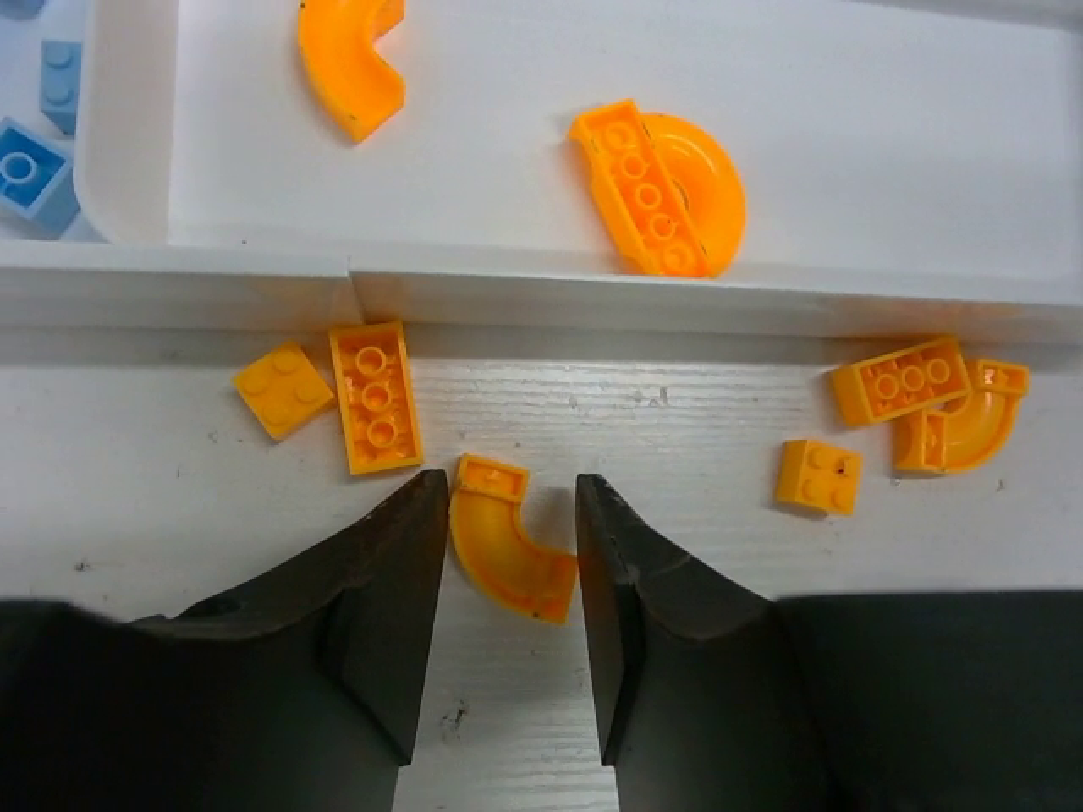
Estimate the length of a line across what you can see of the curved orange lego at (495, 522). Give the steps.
Physical span ≈ 4.4 cm
Endpoints: (459, 459), (552, 622)
Span in pixels = √((552 − 459)² + (622 − 459)²) = 188 px
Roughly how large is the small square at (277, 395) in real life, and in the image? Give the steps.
Physical span ≈ 1.6 cm
Endpoints: (252, 414), (315, 368)
Span in pixels = √((315 − 252)² + (414 − 368)²) = 78 px
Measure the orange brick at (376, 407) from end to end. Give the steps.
Physical span ≈ 3.2 cm
Endpoints: (364, 328), (387, 471)
Span in pixels = √((387 − 364)² + (471 − 328)²) = 145 px
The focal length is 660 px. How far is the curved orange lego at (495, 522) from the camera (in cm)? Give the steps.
Depth = focal length × physical span / span in pixels = 660 × 4.4 / 188 = 15.4 cm
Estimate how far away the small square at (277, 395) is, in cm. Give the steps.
Depth = focal length × physical span / span in pixels = 660 × 1.6 / 78 = 13.5 cm
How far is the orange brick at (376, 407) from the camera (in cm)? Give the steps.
Depth = focal length × physical span / span in pixels = 660 × 3.2 / 145 = 14.6 cm
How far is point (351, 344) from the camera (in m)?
0.15
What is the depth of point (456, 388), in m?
0.16
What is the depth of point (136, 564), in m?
0.14
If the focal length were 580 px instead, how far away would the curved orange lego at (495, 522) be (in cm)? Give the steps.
Depth = focal length × physical span / span in pixels = 580 × 4.4 / 188 = 13.6 cm
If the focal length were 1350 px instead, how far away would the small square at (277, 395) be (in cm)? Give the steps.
Depth = focal length × physical span / span in pixels = 1350 × 1.6 / 78 = 27.7 cm
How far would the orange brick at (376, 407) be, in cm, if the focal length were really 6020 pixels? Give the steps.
Depth = focal length × physical span / span in pixels = 6020 × 3.2 / 145 = 132.9 cm
